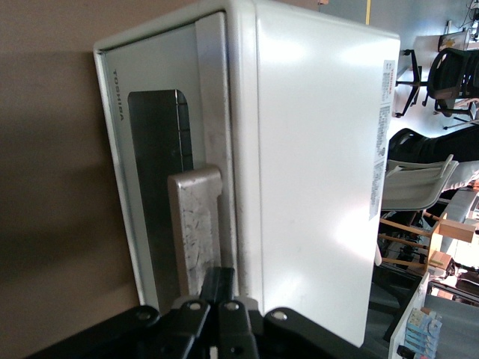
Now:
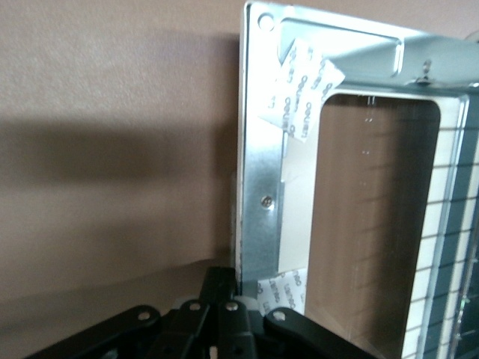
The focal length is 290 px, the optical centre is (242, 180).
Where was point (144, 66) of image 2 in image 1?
out of view
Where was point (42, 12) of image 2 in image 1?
out of view
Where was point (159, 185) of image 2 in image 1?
out of view
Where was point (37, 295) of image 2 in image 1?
out of view
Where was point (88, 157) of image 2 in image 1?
out of view
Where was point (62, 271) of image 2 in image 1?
out of view
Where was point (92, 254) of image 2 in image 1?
out of view
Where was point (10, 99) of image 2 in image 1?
out of view
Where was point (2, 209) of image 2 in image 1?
out of view
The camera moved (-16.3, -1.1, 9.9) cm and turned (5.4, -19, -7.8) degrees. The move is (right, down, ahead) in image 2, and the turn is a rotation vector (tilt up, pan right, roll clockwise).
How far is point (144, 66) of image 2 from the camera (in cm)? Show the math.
Match in image 1: out of view, so can't triangulate
Estimated depth ≈ 13.6 cm
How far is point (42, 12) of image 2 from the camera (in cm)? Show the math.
Match in image 1: out of view, so can't triangulate
Estimated depth ≈ 11.6 cm
